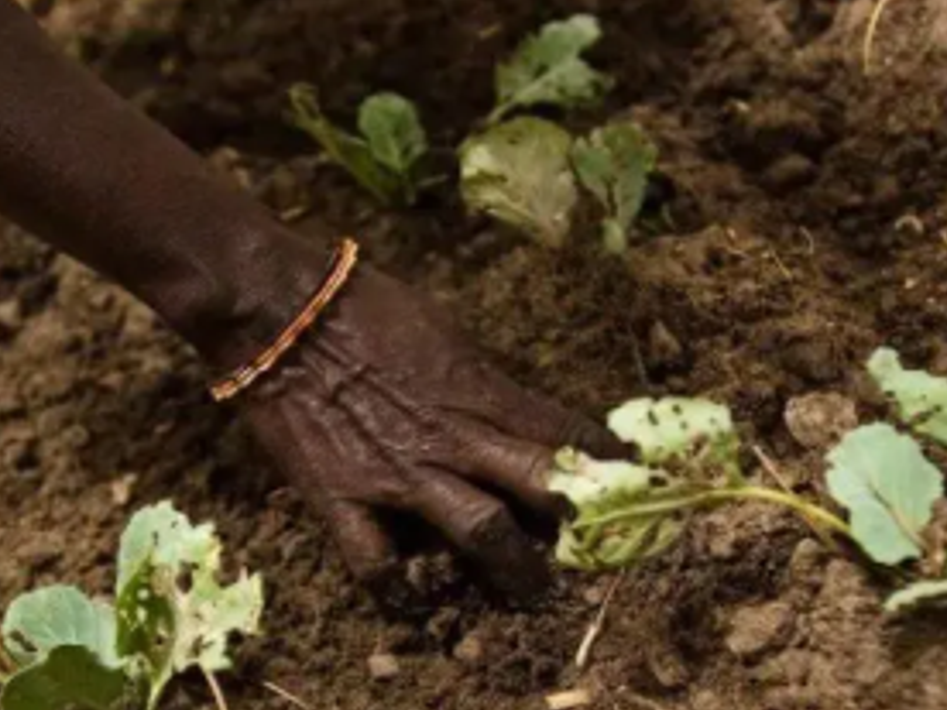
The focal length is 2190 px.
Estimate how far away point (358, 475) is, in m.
0.789
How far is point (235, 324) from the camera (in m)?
0.808
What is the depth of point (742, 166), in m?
0.892
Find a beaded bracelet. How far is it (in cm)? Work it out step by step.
Position in the image: (293, 327)
Edge pixels: (224, 399), (358, 245)
Size in the image = sqrt((358 - 224)^2 + (399 - 245)^2) = 204 px
True size: about 7.5 cm
Distance = focal length * true size / size in the image = 2190 * 7.5 / 204 = 80.5 cm
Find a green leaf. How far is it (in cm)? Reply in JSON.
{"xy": [180, 598], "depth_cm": 76.0}
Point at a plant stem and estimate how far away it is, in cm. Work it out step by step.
Position in the image: (732, 495)
Edge pixels: (581, 526), (845, 523)
Size in the image = sqrt((845 - 581)^2 + (526 - 523)^2) = 264 px
True size: about 8.7 cm
Distance = focal length * true size / size in the image = 2190 * 8.7 / 264 = 72.2 cm
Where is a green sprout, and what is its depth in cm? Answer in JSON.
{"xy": [852, 475], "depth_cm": 69.6}
